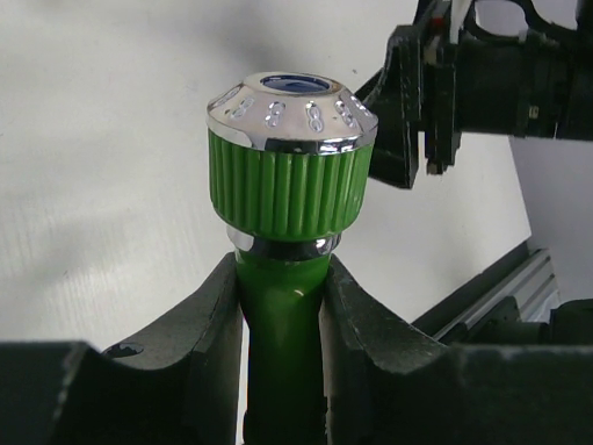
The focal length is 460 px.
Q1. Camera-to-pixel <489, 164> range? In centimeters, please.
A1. 64.1

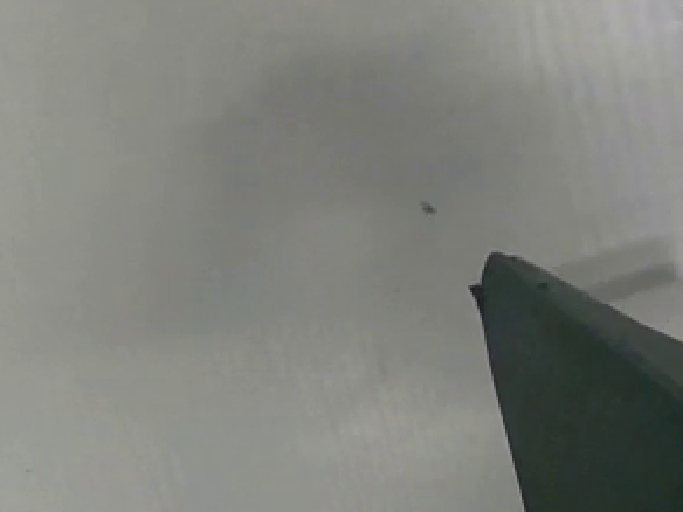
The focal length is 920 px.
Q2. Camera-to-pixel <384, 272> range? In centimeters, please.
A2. 25.8

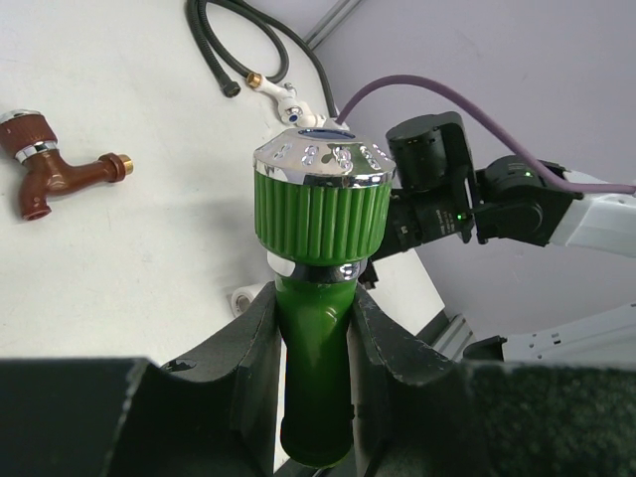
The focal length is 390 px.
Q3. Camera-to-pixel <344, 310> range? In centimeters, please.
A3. 11.6

